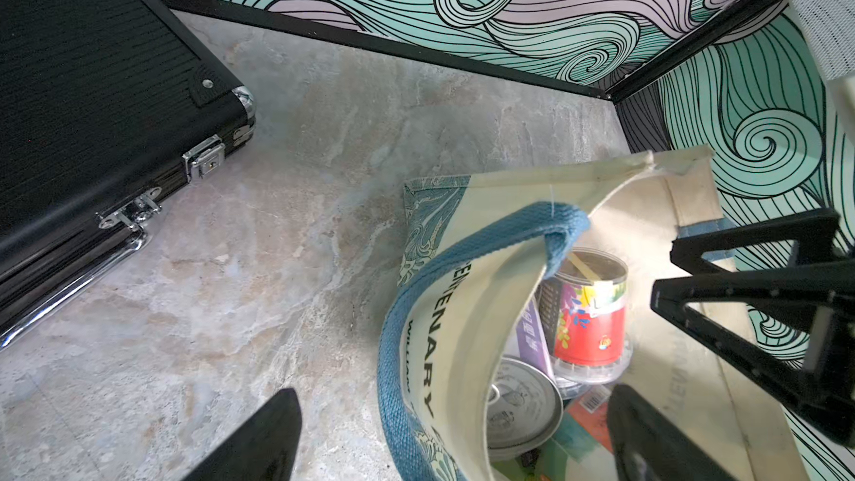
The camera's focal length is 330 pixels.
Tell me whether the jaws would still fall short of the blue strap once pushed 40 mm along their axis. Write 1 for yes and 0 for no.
1
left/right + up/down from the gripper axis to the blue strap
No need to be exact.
Right 44 mm; up 22 mm.
